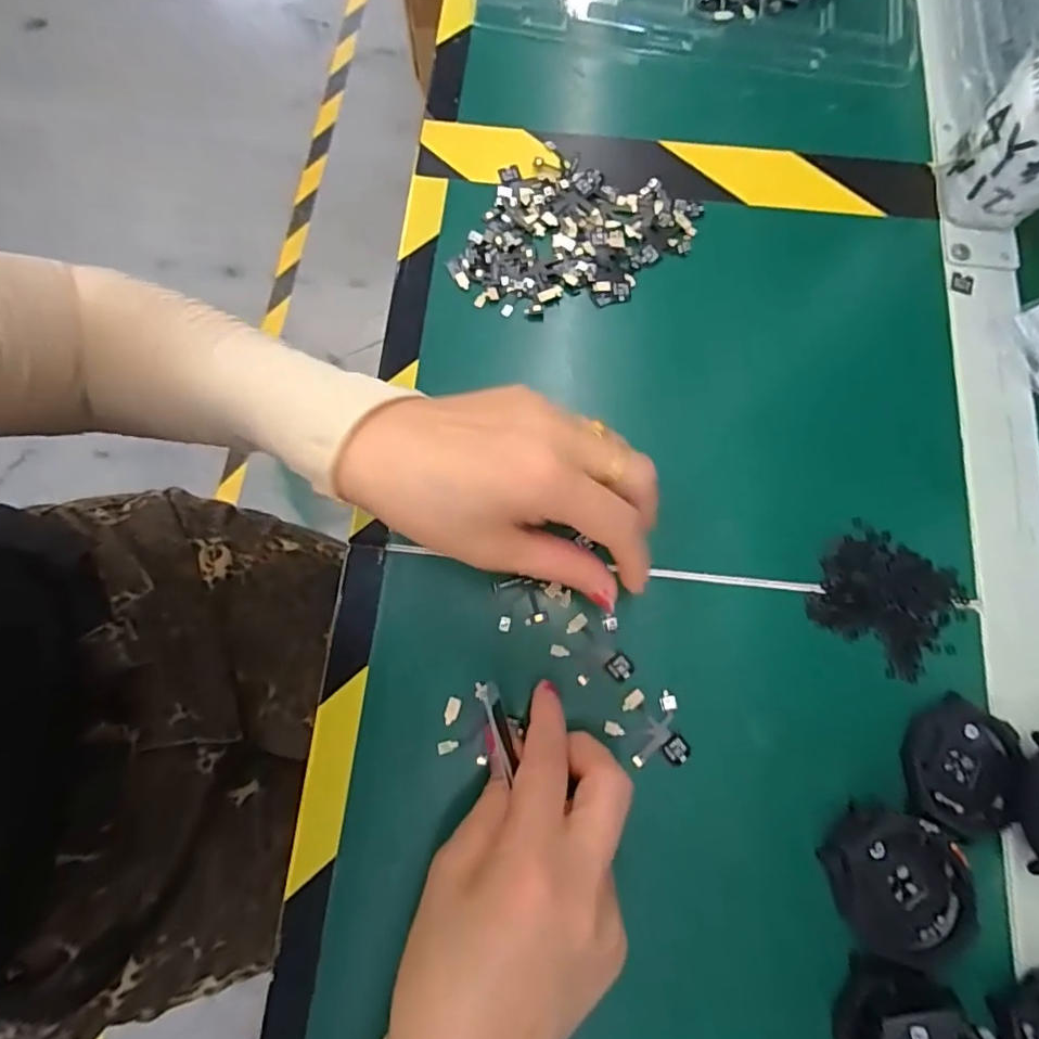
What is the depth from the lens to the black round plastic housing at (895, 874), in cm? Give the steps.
Opposite edges: (895, 811), (896, 961)
True size parallel to the image plane: about 6.2 cm
Size in the image = sqrt((896 - 895)^2 + (961 - 811)^2) = 150 px
Focal length: about 610 px
Depth = focal length * true size / size in the image = 610 * 6.2 / 150 = 25.2 cm
